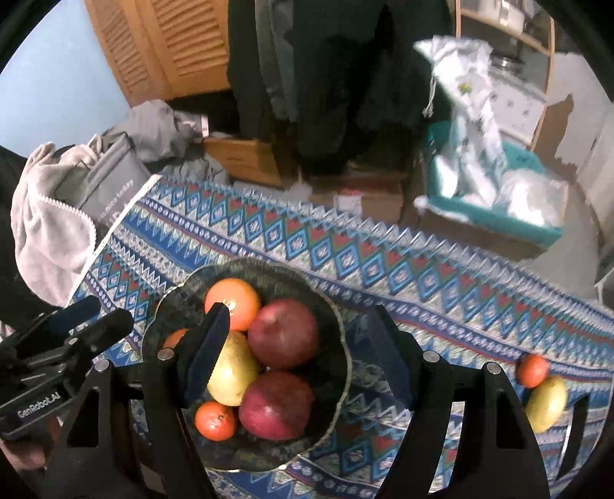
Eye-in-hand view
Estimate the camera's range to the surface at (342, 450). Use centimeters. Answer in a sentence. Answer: Relative to the camera, the surface at (342, 450) sits at a depth of 17.0 centimeters.
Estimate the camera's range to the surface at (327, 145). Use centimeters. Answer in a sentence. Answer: Relative to the camera, the surface at (327, 145) sits at a depth of 48.0 centimeters.
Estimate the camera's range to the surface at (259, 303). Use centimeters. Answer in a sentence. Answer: Relative to the camera, the surface at (259, 303) sits at a depth of 26.2 centimeters.
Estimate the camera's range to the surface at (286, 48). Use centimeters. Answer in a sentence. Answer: Relative to the camera, the surface at (286, 48) sits at a depth of 33.6 centimeters.
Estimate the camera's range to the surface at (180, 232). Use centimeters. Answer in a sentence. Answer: Relative to the camera, the surface at (180, 232) sits at a depth of 37.8 centimeters.
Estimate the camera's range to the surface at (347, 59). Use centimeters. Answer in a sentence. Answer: Relative to the camera, the surface at (347, 59) sits at a depth of 31.9 centimeters.
